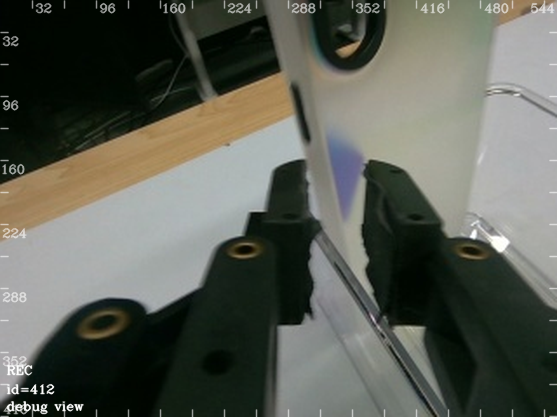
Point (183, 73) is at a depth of 165.8 cm.
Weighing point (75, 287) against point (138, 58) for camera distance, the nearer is point (75, 287).
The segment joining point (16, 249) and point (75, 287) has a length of 5.9 cm.
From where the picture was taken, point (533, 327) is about 5.3 cm away.
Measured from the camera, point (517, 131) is 22.4 cm away.
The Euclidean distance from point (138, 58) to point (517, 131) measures 153.7 cm.
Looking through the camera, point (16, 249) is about 23.6 cm away.
